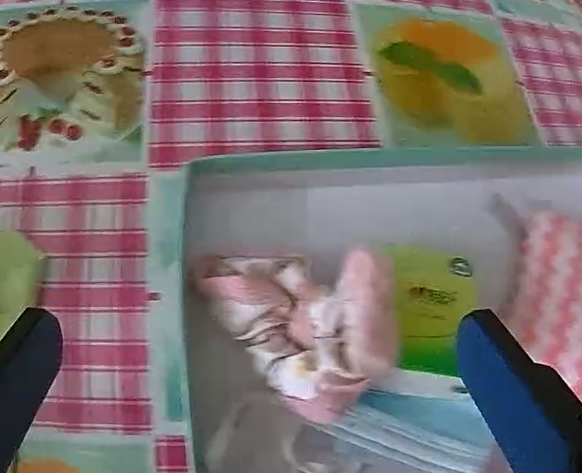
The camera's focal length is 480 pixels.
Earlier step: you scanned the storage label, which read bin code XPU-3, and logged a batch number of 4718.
<question>Can you tell how far the point located at (432, 306) is from the camera? In mm, please. Roughly is fine.</question>
<answer>187 millimeters</answer>
<question>From where this photo was taken, how far away is the pink-and-white zigzag towel located at (569, 306)? In mm, please. Roughly is fine.</question>
<answer>197 millimeters</answer>
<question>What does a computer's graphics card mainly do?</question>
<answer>It processes and renders the images that are shown on the screen.</answer>
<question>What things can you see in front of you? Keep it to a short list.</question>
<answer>Box, scrunched pink fabric, green packet, zigzag-patterned item, blue pleated item, checked tablecloth</answer>
<question>distance from the point located at (432, 306) to the pink-and-white zigzag towel located at (569, 306)? In mm, please. Roughly is fine.</question>
<answer>75 millimeters</answer>
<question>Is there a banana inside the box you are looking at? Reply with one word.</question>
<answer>No</answer>
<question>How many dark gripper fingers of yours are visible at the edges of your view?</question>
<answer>Two of my gripper fingers are visible.</answer>
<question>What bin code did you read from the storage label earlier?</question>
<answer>The bin code I read was XPU-3.</answer>
<question>Looking at this photo, what's the depth of the point located at (303, 329)? In mm, please. Roughly is fine.</question>
<answer>179 millimeters</answer>
